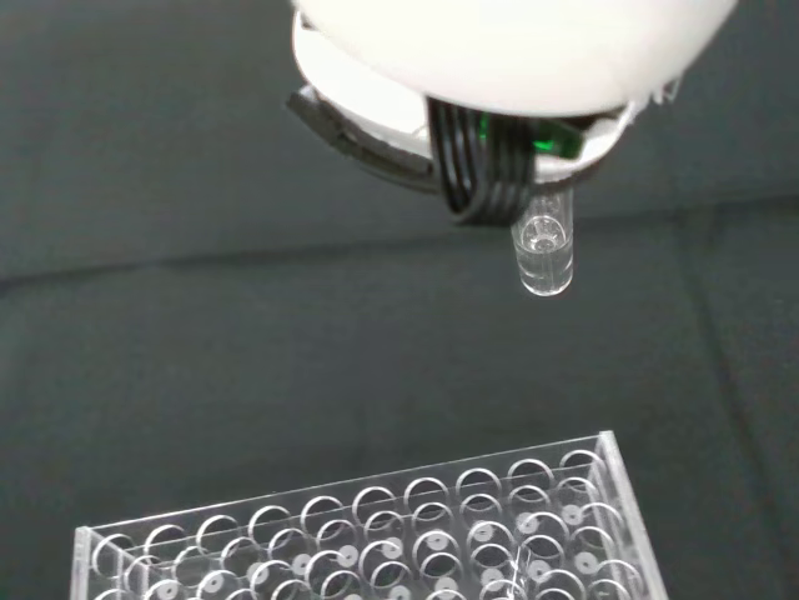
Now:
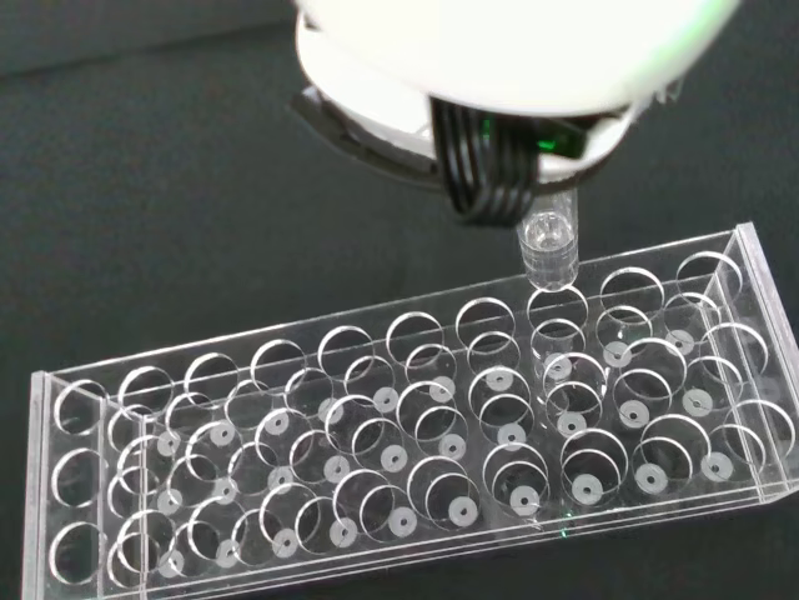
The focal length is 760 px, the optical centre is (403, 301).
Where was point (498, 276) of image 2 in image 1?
[437, 462]
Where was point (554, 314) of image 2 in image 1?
[479, 489]
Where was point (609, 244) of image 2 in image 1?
[521, 436]
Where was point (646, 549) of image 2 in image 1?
out of view
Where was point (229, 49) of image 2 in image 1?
[236, 270]
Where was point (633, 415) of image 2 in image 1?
[536, 571]
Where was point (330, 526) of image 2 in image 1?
out of view
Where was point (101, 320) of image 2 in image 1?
[120, 484]
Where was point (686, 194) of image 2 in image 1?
[575, 401]
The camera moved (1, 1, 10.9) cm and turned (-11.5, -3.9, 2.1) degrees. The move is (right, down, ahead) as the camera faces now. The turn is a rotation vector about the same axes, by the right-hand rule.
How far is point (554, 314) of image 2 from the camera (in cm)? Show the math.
In image 1: (479, 489)
Lens distortion: small
Corrected for the turn = (479, 489) rotated by (11.5, 3.9, -2.1) degrees = (533, 330)
Disparity in x = 533 − 554 = -21 px
Pixels from centre = 533 − 403 = 130 px
Depth = (focal length × move right − pixels from centre × move ahead) / disparity = (760 × 1 − 130 × 10.9) / (-21) = (760 − 1417) / (-21) = -657 / (-21) = 31.3 cm
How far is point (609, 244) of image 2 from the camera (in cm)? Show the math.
In image 1: (521, 436)
Lens distortion: small
Corrected for the turn = (521, 436) rotated by (11.5, 3.9, -2.1) degrees = (575, 277)
Disparity in x = 575 − 609 = -34 px
Pixels from centre = 575 − 403 = 172 px
Depth = (focal length × move right − pixels from centre × move ahead) / disparity = (760 × 1 − 172 × 10.9) / (-34) = (760 − 1874.8) / (-34) = -1114.8 / (-34) = 32.8 cm
